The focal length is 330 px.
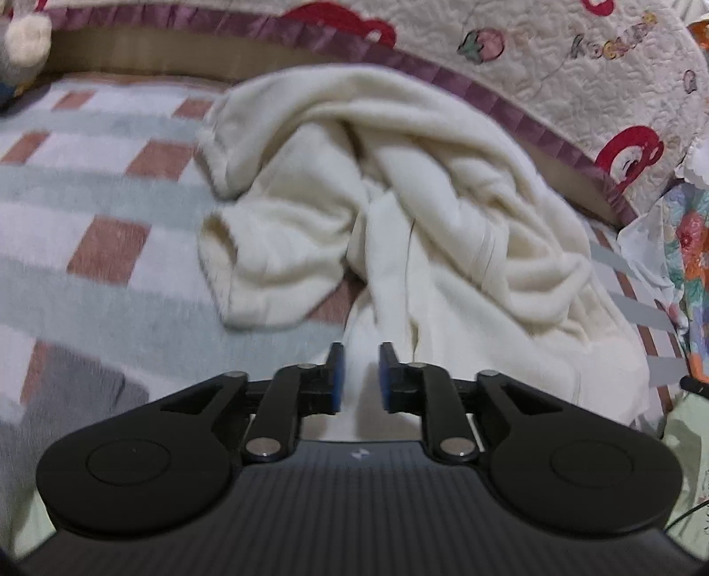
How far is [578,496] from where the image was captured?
1.56 inches

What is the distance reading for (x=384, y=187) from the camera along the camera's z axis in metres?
0.29

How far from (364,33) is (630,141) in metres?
0.56

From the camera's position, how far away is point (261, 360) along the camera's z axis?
0.766 ft

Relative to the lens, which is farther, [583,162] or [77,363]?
[583,162]

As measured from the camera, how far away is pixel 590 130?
495 mm

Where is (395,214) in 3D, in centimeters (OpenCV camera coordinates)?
(3.2, -5.1, 27.9)

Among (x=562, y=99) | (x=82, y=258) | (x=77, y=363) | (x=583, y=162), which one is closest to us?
(x=77, y=363)

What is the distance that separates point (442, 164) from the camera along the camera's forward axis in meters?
0.29

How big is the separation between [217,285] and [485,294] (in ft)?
0.71

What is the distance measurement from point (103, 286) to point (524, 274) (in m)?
0.37

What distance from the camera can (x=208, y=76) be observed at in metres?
0.46

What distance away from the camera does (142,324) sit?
0.22m

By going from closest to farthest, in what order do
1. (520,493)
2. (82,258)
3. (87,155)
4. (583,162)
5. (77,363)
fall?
(520,493), (77,363), (82,258), (87,155), (583,162)

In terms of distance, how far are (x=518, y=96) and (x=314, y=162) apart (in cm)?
42.8

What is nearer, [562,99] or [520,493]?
[520,493]

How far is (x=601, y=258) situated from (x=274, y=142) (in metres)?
0.63

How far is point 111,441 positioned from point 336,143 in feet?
0.92

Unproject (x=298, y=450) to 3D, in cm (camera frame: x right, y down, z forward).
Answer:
(-1.2, 3.5, 6.1)

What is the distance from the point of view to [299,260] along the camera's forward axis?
260mm

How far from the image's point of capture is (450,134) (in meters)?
0.28

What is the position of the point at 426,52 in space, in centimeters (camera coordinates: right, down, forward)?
(10.7, -34.6, 43.1)

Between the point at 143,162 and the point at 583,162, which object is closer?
the point at 143,162
